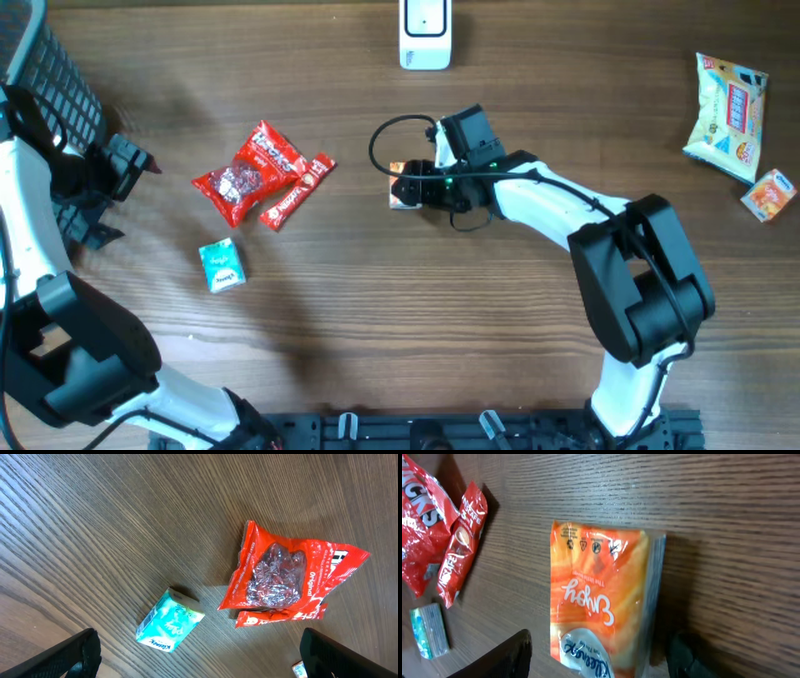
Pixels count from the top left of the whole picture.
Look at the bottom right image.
The straight-line distance between the gripper tips and the orange tissue pack near x=598, y=600 is 3.0 centimetres.
